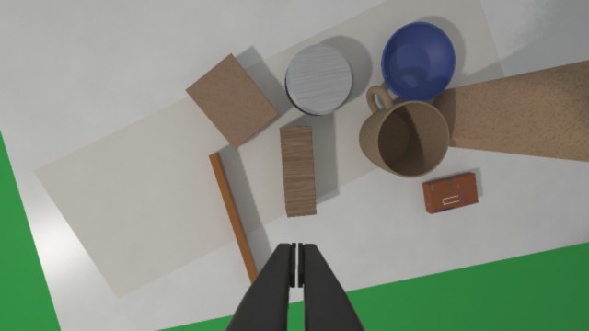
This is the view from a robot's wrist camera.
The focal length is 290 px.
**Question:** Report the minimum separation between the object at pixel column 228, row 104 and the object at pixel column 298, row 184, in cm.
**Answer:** 1.4 cm

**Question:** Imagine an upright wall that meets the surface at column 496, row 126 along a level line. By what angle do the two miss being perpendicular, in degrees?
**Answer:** 90 degrees

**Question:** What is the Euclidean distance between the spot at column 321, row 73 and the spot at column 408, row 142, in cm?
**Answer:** 16.0 cm

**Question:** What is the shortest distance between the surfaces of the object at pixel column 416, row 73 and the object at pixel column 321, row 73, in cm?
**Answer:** 3.9 cm

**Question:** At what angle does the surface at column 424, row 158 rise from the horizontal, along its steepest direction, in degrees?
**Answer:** 88 degrees

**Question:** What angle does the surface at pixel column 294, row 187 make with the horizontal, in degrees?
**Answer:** 0 degrees

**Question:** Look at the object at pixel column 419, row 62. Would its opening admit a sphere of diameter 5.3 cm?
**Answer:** Yes

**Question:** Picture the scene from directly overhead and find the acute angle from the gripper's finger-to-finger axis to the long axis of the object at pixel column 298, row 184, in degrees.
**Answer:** 85 degrees

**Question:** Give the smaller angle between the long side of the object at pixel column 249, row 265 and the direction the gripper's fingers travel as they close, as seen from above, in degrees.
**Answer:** 73 degrees

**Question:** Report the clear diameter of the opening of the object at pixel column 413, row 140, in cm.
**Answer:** 8.3 cm

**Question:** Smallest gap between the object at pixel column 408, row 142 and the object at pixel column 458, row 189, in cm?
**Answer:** 5.0 cm

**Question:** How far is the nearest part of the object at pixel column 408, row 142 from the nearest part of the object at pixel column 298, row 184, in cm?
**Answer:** 6.6 cm

